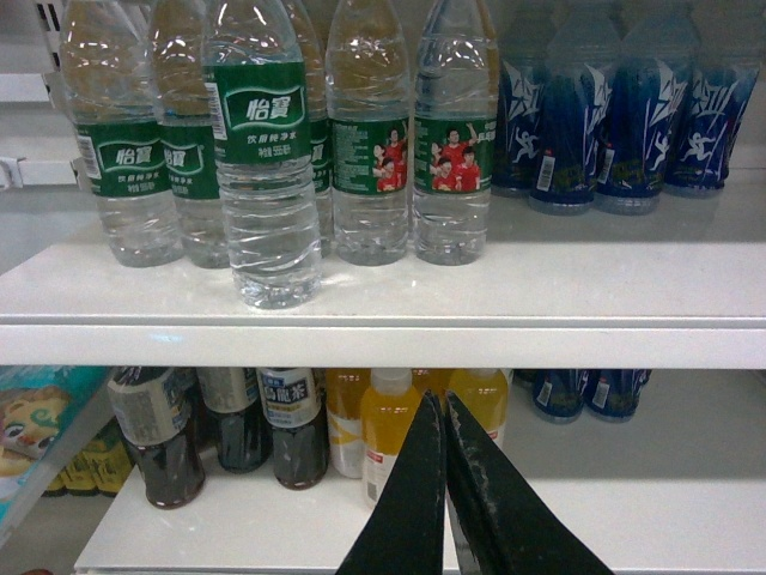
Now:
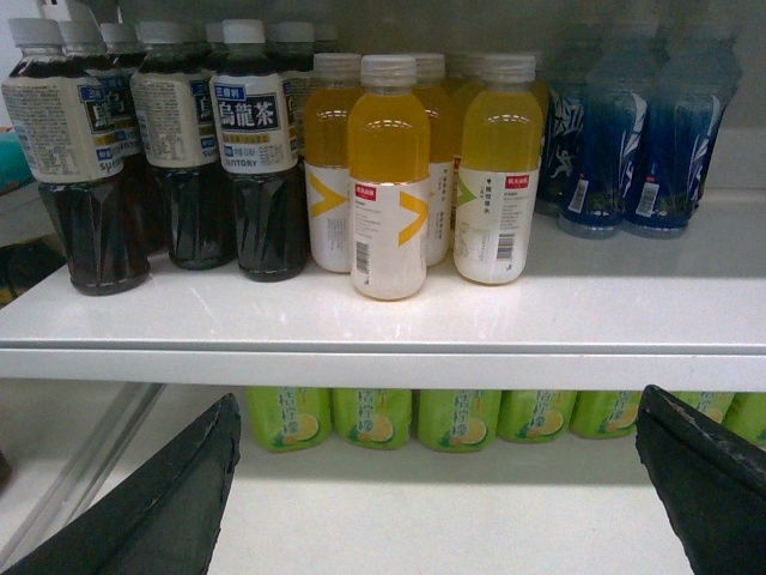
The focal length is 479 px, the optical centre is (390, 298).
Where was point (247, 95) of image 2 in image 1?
[285, 383]
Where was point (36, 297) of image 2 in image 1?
[122, 511]
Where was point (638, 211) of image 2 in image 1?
[593, 397]
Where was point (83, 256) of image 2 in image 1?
[159, 486]
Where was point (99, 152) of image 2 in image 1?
[174, 419]
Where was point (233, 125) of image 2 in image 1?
[274, 400]
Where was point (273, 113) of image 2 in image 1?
[304, 389]
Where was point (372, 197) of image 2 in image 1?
[379, 458]
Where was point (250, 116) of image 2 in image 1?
[287, 396]
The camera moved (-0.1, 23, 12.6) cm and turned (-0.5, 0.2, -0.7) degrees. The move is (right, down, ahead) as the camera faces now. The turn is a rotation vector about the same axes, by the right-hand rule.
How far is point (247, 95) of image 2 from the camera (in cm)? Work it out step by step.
In image 1: (285, 383)
Lens distortion: small
With the camera's turn undone = (285, 383) rotated by (0.5, -0.2, 0.7) degrees = (282, 377)
Shift in y = 377 - 95 = 282 px
Pixels from centre = 377 - 298 = 79 px
Depth = (focal length × move down - pixels from centre × move ahead) / shift = (479 × 23 - 79 × 12.6) / 282 = (11017 - 995.4) / 282 = 10021.6 / 282 = 35.5 cm
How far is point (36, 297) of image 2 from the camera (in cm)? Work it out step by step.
In image 1: (122, 511)
Lens distortion: small
With the camera's turn undone = (122, 511) rotated by (0.5, -0.2, 0.7) degrees = (118, 503)
Shift in y = 503 - 297 = 206 px
Pixels from centre = 503 - 298 = 205 px
Depth = (focal length × move down - pixels from centre × move ahead) / shift = (479 × 23 - 205 × 12.6) / 206 = (11017 - 2583) / 206 = 8434 / 206 = 40.9 cm
